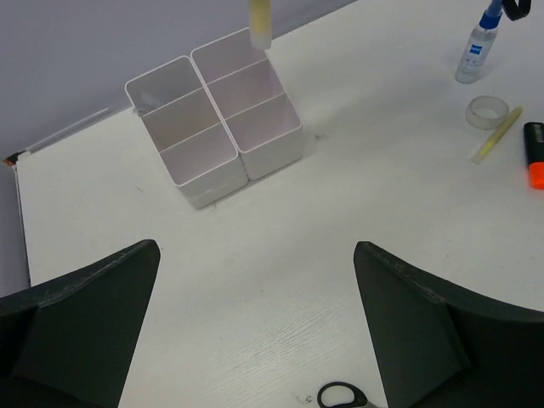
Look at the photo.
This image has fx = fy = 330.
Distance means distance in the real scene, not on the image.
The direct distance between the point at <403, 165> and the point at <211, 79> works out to 31 cm.
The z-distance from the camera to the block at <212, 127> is 44 cm.
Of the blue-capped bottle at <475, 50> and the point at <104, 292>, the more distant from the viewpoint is the blue-capped bottle at <475, 50>.
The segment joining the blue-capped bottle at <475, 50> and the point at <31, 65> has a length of 68 cm.
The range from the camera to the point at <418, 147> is 48 cm.
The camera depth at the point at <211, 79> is 49 cm.
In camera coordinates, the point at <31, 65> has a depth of 52 cm.
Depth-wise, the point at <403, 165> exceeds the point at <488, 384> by 41 cm.
